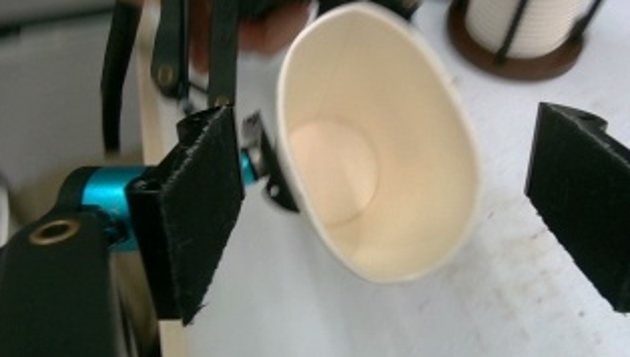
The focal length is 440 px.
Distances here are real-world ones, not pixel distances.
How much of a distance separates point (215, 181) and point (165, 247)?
0.92 inches

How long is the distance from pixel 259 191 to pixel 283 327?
3.33 inches

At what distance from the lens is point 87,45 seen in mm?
1372

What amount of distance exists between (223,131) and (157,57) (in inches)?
2.79

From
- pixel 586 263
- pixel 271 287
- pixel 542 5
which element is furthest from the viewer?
pixel 542 5

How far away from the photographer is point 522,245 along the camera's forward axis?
0.794 ft

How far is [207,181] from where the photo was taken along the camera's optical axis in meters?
0.093

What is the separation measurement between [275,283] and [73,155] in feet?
3.446

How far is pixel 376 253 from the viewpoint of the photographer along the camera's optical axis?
15.3cm

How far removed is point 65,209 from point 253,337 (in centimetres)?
16.7

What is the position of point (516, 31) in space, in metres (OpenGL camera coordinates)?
(0.135, 0.099, -0.277)

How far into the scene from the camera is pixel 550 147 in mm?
103

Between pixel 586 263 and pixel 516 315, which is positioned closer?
pixel 586 263

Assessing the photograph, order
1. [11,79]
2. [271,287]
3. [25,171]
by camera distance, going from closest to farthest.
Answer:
1. [271,287]
2. [25,171]
3. [11,79]

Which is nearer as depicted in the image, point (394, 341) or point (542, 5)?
point (394, 341)

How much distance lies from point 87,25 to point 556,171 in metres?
1.610

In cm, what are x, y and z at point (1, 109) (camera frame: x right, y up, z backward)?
(-83.6, 18.7, -122.2)

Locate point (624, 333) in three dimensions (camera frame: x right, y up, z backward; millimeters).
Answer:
(158, -80, -213)

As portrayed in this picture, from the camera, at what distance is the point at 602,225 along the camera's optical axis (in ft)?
0.270

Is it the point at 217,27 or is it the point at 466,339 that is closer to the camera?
the point at 217,27

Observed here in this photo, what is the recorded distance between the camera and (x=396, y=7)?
176mm

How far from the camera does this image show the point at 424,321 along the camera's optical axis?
0.227m

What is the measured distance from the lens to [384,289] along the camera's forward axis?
0.238 metres
